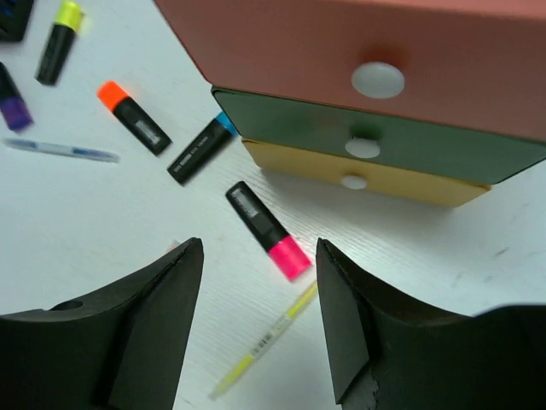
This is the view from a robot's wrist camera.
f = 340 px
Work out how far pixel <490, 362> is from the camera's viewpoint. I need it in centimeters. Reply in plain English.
The z-distance from the camera to pixel <490, 362> is 3.8 centimeters.
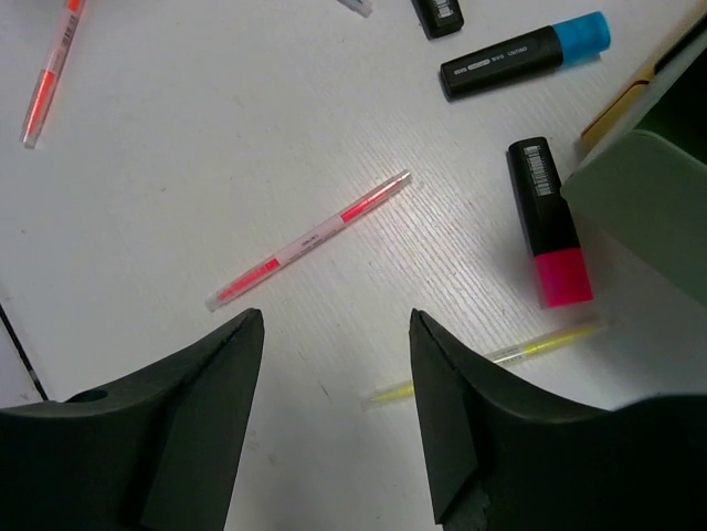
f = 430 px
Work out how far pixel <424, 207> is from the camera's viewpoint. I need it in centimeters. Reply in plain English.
The z-distance from the camera to pixel <424, 207> is 27.8 centimeters.
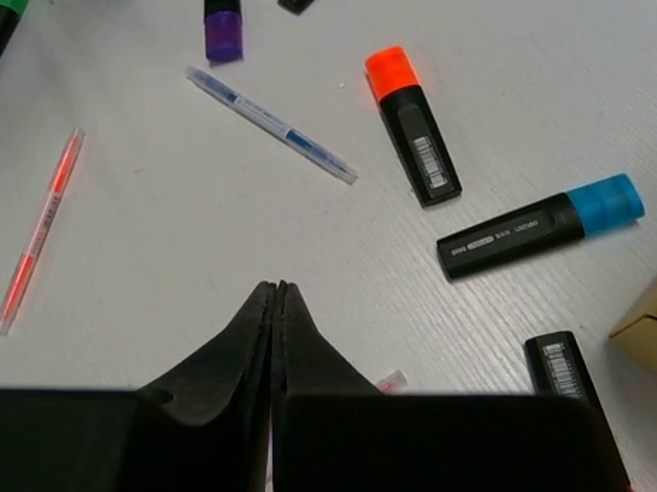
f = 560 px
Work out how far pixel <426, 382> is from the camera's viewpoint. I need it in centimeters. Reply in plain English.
The z-distance from the camera to pixel <426, 382> is 30.0 centimeters.
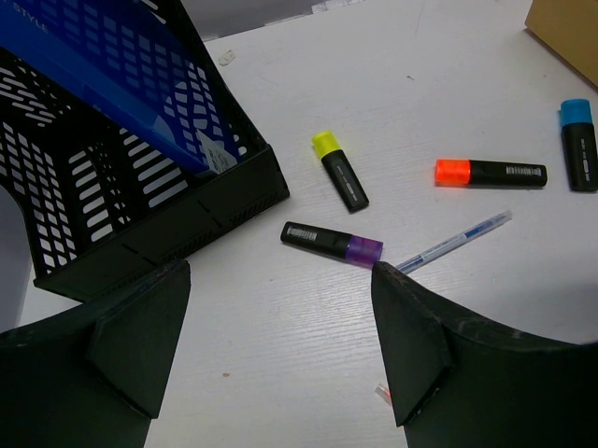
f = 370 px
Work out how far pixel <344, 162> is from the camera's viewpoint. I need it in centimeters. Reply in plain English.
The z-distance from the camera to pixel <344, 162> is 40.9 centimeters.
